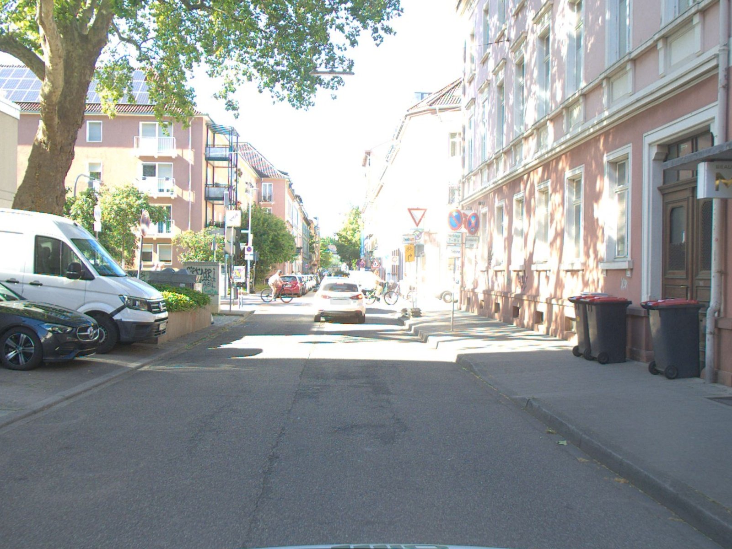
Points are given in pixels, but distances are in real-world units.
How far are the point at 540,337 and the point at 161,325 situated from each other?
841 centimetres

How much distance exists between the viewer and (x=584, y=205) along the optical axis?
15.6 m

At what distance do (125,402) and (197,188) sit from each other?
1780 inches

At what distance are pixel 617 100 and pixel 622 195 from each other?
172cm

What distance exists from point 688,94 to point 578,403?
524 centimetres

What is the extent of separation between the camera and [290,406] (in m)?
8.88

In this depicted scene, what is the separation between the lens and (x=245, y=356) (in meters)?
14.7

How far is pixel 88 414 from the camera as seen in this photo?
8.32 meters

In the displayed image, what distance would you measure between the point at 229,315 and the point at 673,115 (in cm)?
1977

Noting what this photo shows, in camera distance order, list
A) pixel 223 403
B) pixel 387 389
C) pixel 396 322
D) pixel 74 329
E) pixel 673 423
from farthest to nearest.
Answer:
pixel 396 322 → pixel 74 329 → pixel 387 389 → pixel 223 403 → pixel 673 423

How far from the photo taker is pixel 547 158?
18337mm

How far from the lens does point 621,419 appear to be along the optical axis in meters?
7.72

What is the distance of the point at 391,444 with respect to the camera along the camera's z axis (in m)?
7.08

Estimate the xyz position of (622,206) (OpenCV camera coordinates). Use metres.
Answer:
(4.92, -1.25, 14.30)

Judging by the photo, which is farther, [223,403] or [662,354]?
[662,354]

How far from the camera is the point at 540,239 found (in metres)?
19.3

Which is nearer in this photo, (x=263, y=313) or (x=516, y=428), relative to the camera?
(x=516, y=428)

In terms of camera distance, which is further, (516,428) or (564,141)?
(564,141)

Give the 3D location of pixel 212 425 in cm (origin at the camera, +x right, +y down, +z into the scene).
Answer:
(-159, 150, 763)

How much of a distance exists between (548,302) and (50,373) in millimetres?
11608

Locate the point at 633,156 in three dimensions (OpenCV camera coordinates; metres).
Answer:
(4.86, -2.04, 13.51)

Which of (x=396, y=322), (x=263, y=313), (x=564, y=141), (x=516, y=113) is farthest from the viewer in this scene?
(x=263, y=313)

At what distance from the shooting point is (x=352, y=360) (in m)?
14.2
